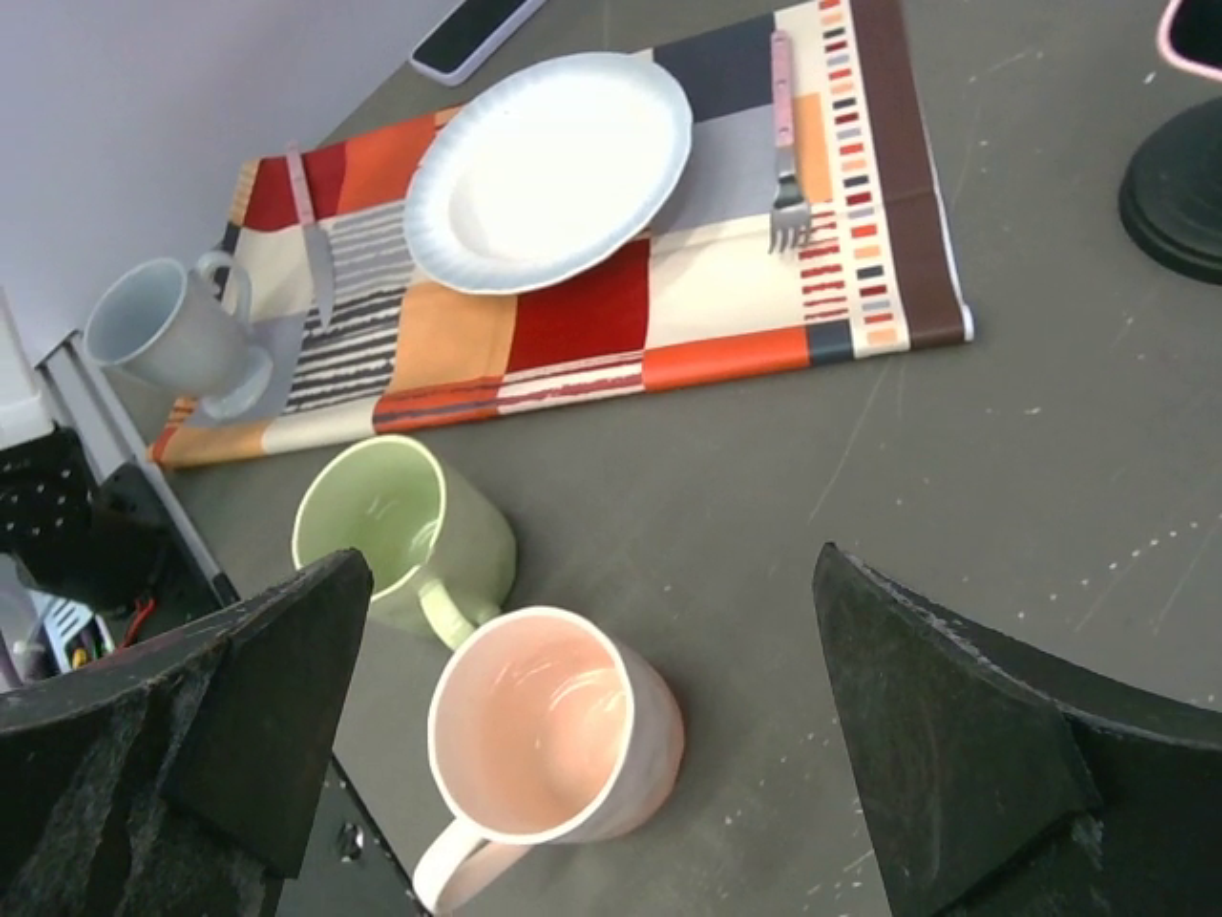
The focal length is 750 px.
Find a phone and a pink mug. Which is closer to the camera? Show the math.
Phone: pixel (451, 52), depth: about 65.1 cm
Pink mug: pixel (554, 725), depth: about 36.1 cm
Comparison: 36.1 < 65.1
Answer: pink mug
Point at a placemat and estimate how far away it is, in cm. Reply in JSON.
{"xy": [694, 304], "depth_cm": 45.0}
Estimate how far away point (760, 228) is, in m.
0.46
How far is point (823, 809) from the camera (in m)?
0.32
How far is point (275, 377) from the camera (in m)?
0.56
